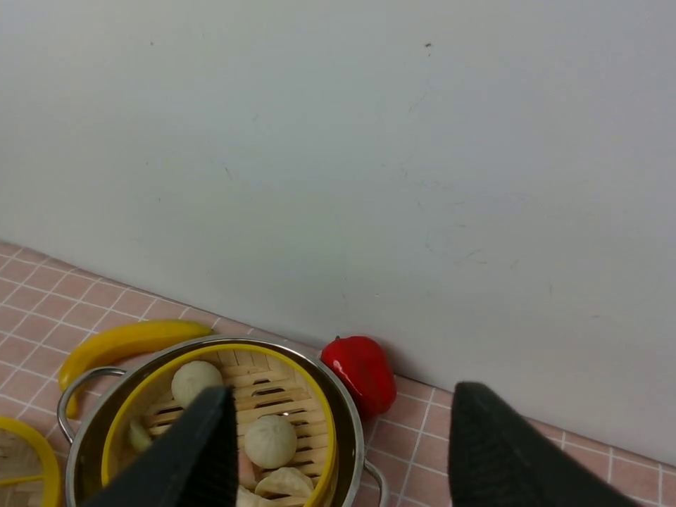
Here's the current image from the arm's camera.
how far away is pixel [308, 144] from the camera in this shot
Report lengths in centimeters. 59.1 cm
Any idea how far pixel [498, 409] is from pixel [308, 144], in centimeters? 50.7 cm
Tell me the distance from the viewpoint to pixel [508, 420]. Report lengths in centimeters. 10.0 cm
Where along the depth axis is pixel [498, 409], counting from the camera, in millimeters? 103 mm
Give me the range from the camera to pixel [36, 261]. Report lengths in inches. 35.8 in
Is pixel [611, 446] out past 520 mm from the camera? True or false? True
